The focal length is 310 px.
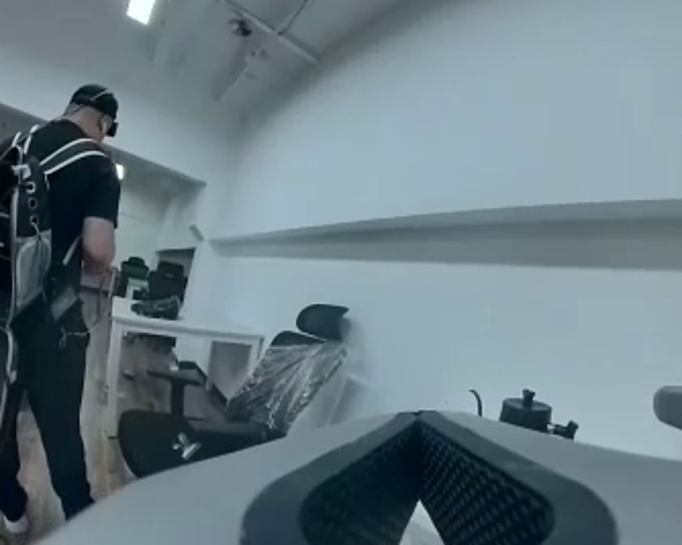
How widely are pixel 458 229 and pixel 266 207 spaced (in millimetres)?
1592

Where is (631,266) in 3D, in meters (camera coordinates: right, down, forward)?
(0.874, -0.013, 0.674)

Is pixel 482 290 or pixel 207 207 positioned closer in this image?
pixel 482 290

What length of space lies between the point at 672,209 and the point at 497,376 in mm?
793

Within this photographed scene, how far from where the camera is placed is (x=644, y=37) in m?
0.553

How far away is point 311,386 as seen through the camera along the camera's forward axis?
4.155ft

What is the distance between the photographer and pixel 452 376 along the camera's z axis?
1102 mm

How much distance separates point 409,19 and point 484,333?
1.942 meters

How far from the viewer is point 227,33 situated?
7.985ft

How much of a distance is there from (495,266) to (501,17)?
1194 mm

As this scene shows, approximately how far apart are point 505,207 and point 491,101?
0.491m

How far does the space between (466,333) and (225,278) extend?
8.541ft

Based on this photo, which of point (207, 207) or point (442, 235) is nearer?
point (442, 235)

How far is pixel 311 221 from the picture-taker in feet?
5.982

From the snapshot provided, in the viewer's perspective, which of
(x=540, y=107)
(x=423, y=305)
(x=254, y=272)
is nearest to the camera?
(x=540, y=107)

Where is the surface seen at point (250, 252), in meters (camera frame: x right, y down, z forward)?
(-0.811, -0.178, 2.783)

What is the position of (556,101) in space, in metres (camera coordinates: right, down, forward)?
(0.718, -0.609, 0.806)

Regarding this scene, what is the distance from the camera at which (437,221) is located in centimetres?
120.8

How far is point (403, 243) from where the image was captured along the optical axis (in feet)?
4.750

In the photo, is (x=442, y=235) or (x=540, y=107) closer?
(x=540, y=107)

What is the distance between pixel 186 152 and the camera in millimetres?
3259

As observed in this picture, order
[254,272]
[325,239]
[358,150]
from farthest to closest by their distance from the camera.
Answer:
[254,272], [325,239], [358,150]

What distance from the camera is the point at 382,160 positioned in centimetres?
144.8
